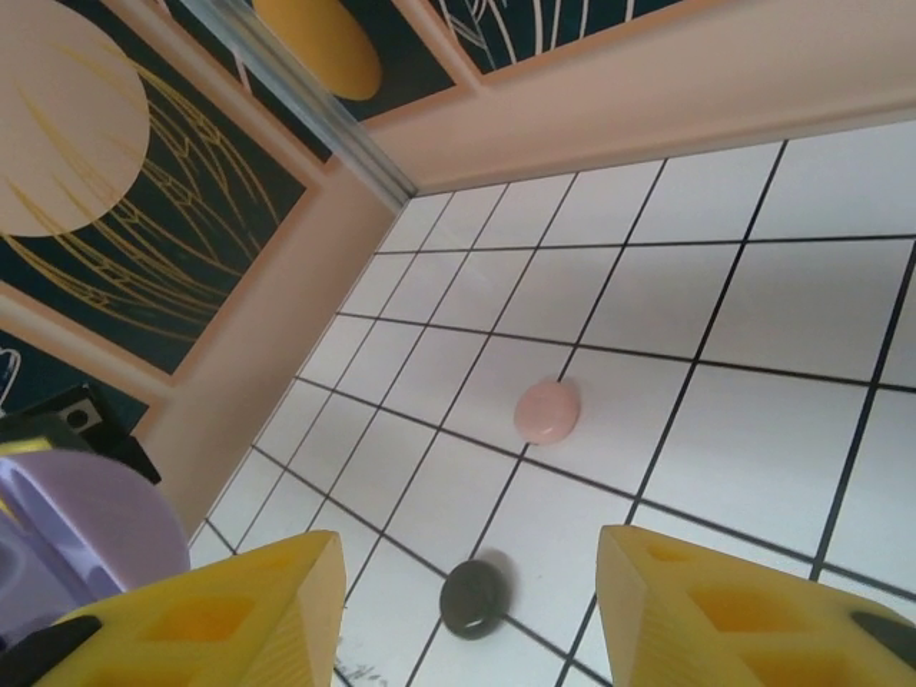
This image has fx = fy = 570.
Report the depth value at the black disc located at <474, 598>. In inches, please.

14.2 in

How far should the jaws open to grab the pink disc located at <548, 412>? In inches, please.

2.0 in

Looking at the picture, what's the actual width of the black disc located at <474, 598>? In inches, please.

1.9 in

